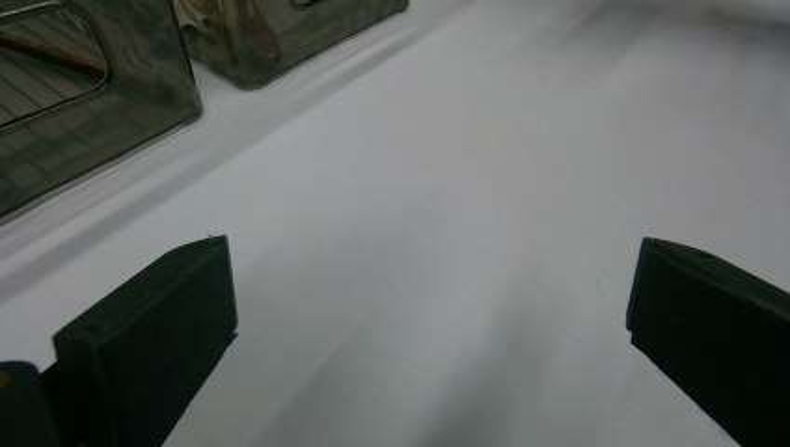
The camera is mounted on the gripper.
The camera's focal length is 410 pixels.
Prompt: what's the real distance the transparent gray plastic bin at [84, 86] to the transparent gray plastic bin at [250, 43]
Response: 8.3cm

